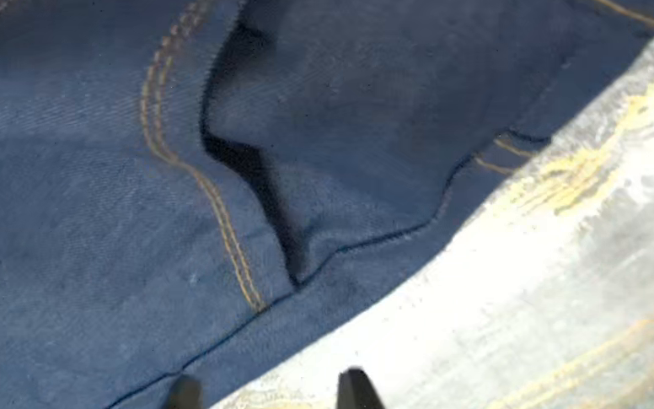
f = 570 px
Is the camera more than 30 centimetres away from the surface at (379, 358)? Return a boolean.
False

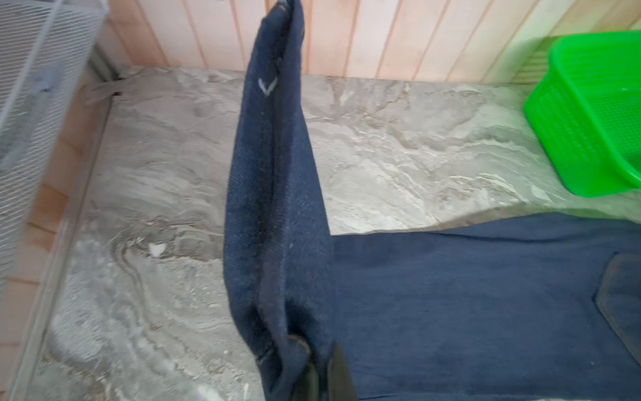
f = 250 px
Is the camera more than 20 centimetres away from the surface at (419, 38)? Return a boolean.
True

